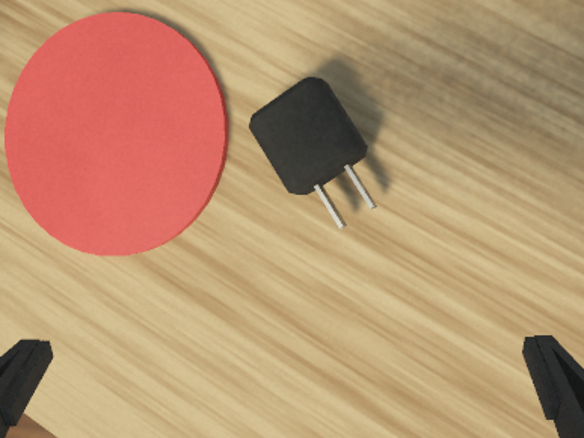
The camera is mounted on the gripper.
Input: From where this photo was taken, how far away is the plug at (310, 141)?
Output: 21.4 centimeters.
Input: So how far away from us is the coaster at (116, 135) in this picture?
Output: 25.6 centimeters.
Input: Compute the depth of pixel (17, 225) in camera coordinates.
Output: 27.6 centimeters.
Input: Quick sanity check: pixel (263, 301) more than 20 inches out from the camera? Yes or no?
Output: No.
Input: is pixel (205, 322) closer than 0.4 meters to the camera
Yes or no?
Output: Yes.
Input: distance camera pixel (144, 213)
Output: 25.3 centimeters.
